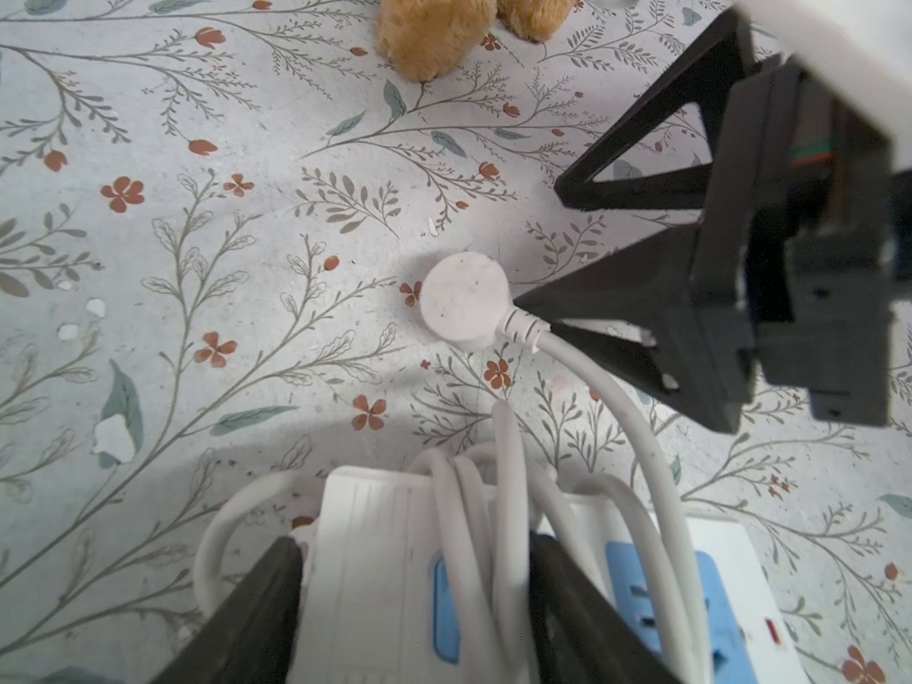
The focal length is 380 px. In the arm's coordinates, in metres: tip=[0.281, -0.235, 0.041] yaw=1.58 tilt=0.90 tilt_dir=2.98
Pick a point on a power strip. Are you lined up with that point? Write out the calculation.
Power strip: at (370, 550)
Spot straight below the gripper: (423, 554)
Error right in the picture ~ -0.014 m
Error up in the picture ~ 0.001 m
Picture right, in the arm's axes = (cos(yaw), sin(yaw)) = (cos(1.58), sin(1.58)) = (-0.009, 1.000)
Picture up, in the arm's axes = (-sin(yaw), cos(yaw)) = (-1.000, -0.009)
Move = error right * picture right + error up * picture up = -0.014 * (-0.009, 1.000) + 0.001 * (-1.000, -0.009) = (-0.001, -0.014) m
New position = tip + move = (0.281, -0.235) + (-0.001, -0.014) = (0.280, -0.249) m
Length of the move = sqrt((-0.001)**2 + (-0.014)**2) = 0.014 m
Lined up (within 0.02 m)? 0.014 < 0.02, so yes
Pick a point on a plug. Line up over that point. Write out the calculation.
Plug: at (460, 299)
Spot straight below the gripper: (423, 554)
Error right in the picture ~ 0.020 m
Error up in the picture ~ 0.081 m
Picture right, in the arm's axes = (cos(yaw), sin(yaw)) = (cos(1.58), sin(1.58)) = (-0.009, 1.000)
Picture up, in the arm's axes = (-sin(yaw), cos(yaw)) = (-1.000, -0.009)
Move = error right * picture right + error up * picture up = 0.020 * (-0.009, 1.000) + 0.081 * (-1.000, -0.009) = (-0.081, 0.019) m
New position = tip + move = (0.281, -0.235) + (-0.081, 0.019) = (0.200, -0.216) m
Length of the move = sqrt((-0.081)**2 + 0.019**2) = 0.083 m
Lined up already (within 0.02 m)? 0.083 >= 0.02, so no
